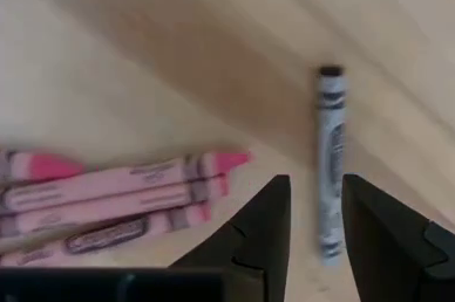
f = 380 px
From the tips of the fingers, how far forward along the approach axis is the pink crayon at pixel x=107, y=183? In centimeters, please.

1.2 centimeters

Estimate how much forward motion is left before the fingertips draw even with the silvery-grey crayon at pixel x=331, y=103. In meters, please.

0.031 meters

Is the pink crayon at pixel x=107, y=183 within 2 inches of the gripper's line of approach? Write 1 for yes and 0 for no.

0

